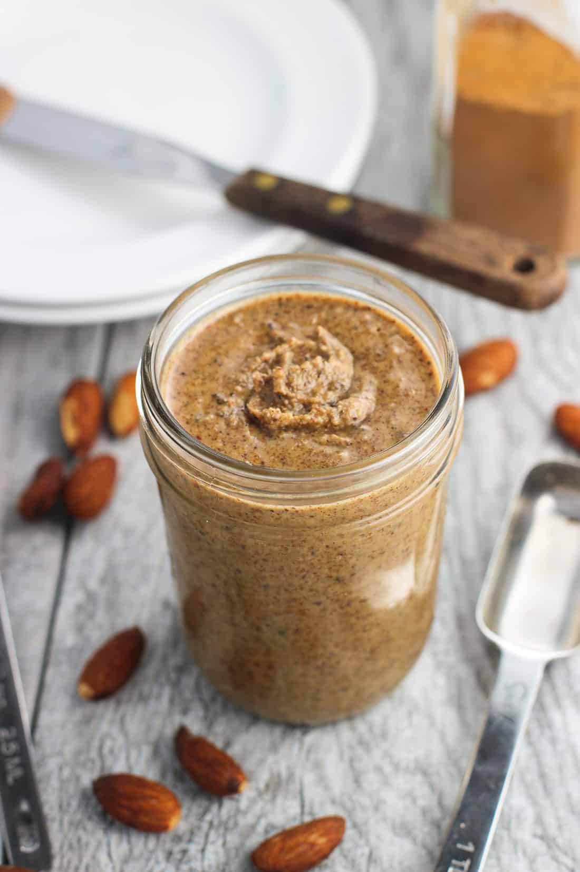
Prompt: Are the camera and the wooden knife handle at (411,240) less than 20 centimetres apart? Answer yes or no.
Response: no

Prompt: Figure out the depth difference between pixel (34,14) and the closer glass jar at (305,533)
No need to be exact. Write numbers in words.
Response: twenty-five centimetres

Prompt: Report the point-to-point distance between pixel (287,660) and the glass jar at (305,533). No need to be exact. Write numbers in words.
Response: five centimetres

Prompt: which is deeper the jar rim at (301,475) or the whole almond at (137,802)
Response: the whole almond

